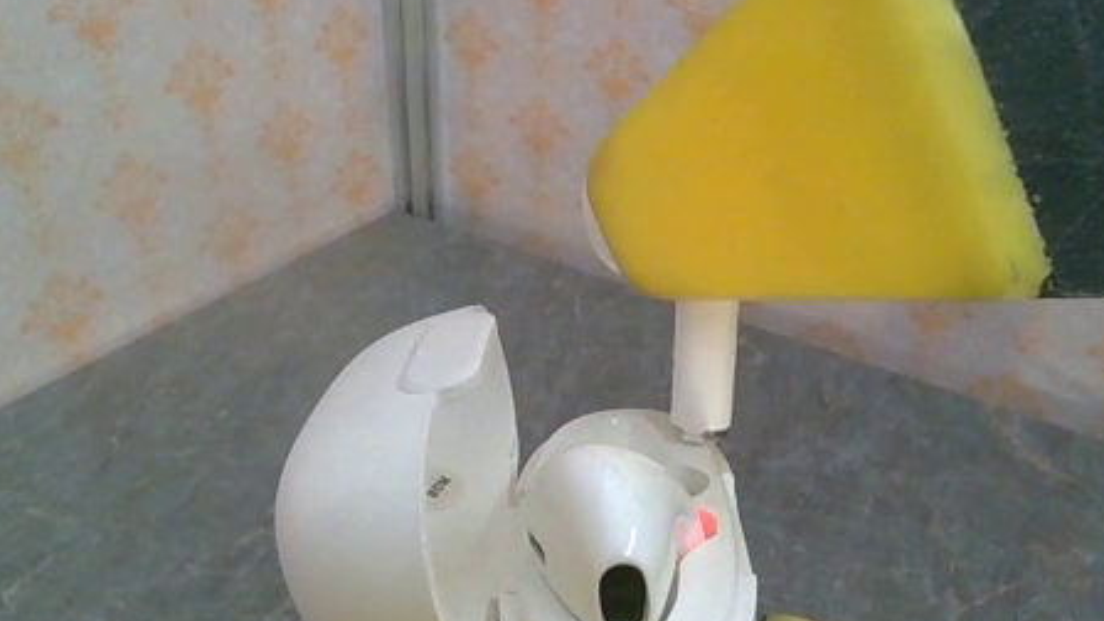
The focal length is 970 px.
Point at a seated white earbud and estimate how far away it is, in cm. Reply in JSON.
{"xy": [609, 518], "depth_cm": 7.1}
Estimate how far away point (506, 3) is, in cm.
80.1
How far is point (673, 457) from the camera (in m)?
0.090
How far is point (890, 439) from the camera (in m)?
0.640
